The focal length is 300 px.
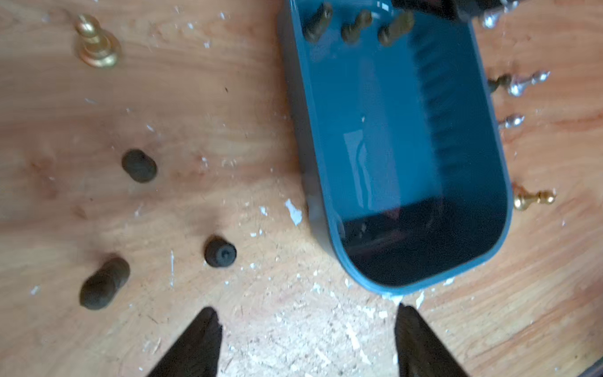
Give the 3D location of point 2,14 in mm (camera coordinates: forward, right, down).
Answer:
(176, -187, -101)

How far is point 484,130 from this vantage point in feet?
0.790

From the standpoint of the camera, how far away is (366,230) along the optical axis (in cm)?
25.7

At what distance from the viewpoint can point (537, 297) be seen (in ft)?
1.087

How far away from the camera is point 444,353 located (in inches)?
3.07

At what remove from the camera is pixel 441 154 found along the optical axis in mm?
281

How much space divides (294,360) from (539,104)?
0.384 meters

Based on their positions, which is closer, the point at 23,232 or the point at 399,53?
the point at 23,232

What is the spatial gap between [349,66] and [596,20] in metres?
0.453

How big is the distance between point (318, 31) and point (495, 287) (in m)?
0.287

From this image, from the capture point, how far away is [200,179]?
0.215 meters

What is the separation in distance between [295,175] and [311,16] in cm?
13.1

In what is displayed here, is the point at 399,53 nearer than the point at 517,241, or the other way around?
the point at 399,53

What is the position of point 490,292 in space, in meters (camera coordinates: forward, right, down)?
(0.307, 0.185, 0.094)

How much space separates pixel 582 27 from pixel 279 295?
1.778ft

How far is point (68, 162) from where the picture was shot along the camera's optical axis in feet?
0.616

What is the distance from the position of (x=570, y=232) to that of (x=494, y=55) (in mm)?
215

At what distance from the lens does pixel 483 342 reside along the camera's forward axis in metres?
0.300

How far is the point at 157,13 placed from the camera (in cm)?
20.8

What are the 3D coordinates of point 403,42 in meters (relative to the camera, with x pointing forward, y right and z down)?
(0.282, 0.100, -0.136)

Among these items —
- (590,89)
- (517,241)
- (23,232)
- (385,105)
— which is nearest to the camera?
(23,232)

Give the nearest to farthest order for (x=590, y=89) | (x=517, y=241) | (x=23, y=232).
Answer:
(x=23, y=232)
(x=517, y=241)
(x=590, y=89)
